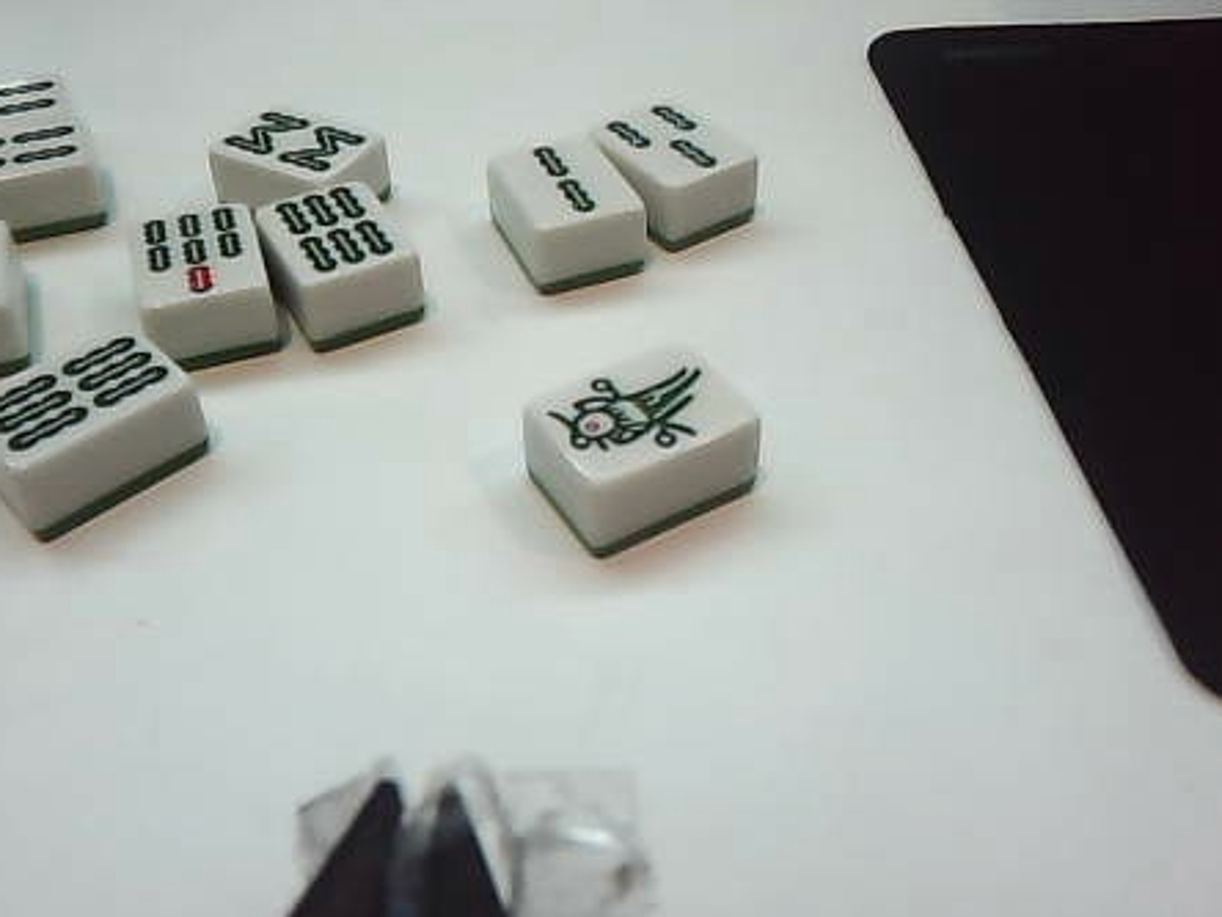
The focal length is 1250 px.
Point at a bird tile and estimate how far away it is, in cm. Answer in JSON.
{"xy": [645, 452], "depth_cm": 26.0}
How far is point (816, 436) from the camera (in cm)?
29.4
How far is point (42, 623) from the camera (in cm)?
26.0
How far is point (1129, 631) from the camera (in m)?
0.247
